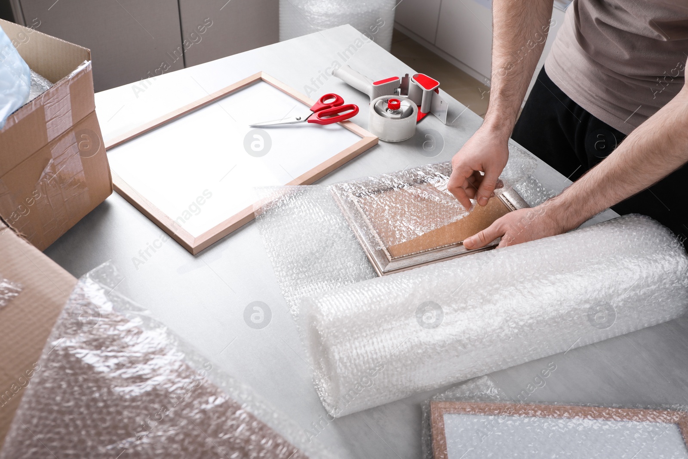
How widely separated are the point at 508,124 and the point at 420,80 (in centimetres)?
28

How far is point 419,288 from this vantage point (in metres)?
0.65

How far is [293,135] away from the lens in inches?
42.9

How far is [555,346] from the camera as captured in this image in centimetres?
72

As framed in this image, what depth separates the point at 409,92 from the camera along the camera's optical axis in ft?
3.96

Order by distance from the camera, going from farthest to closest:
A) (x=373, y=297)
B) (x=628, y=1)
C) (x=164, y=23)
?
1. (x=164, y=23)
2. (x=628, y=1)
3. (x=373, y=297)

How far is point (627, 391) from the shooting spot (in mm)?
700

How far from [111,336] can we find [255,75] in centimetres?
95

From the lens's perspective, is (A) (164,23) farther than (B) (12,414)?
Yes

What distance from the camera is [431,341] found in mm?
629

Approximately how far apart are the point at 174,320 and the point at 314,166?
1.50ft

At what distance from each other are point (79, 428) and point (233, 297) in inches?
16.3

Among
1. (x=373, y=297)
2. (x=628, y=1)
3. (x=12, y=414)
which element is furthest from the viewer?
(x=628, y=1)

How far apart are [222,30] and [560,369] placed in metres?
2.49

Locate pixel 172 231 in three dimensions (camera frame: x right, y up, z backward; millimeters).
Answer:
(-318, -3, -851)

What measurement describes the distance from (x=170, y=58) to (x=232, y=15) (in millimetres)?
418

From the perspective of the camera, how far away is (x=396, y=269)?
2.66 feet

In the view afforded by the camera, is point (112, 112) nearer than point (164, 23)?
Yes

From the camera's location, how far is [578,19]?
1131 millimetres

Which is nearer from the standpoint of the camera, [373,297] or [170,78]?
[373,297]

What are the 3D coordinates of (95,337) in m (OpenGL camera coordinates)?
(-0.23, -0.10, -0.43)

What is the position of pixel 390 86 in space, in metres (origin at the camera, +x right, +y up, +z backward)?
(0.12, 0.37, -1.18)

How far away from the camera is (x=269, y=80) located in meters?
1.22
